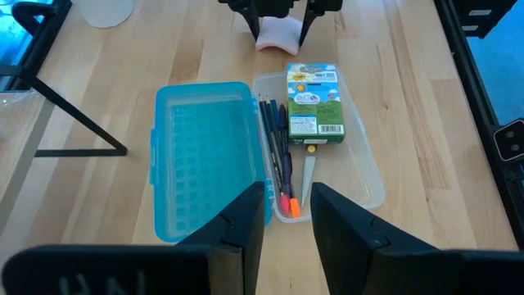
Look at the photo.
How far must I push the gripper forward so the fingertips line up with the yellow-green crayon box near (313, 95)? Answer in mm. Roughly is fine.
272 millimetres

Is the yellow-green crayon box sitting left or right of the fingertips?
right

